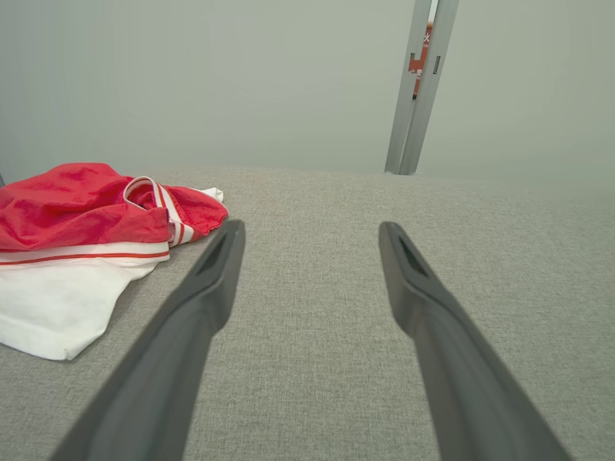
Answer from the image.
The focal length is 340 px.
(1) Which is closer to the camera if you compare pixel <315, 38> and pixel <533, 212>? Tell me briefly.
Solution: Pixel <533, 212>, by the look of it.
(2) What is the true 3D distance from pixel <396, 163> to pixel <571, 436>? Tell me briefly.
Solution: Straight line: 0.657 metres.
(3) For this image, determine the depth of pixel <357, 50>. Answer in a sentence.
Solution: The depth is 0.644 metres.
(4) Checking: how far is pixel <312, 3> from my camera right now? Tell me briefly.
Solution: Somewhere near 0.599 metres.
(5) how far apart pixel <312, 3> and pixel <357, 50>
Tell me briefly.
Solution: About 0.121 metres, straight-line.
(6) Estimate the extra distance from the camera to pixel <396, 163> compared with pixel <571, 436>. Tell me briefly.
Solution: by 0.592 metres
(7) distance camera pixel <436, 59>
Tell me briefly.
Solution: Approximately 0.657 metres.
